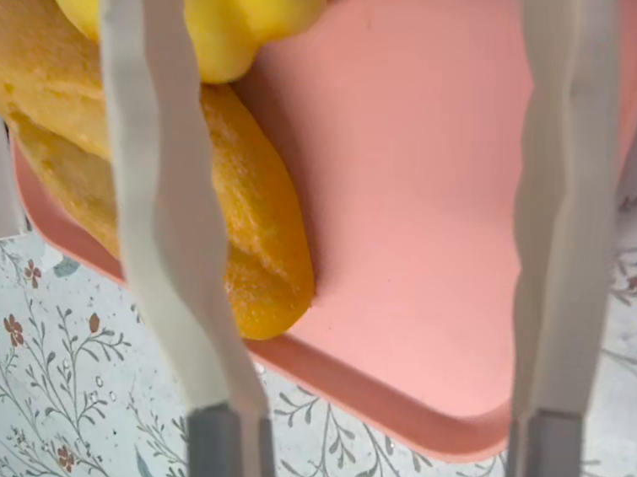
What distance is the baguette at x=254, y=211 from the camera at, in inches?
7.2
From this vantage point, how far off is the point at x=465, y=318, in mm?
175
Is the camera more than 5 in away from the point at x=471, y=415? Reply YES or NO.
YES
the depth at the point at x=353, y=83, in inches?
7.5
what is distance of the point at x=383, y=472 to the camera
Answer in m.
0.205
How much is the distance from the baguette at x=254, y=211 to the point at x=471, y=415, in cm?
9.3
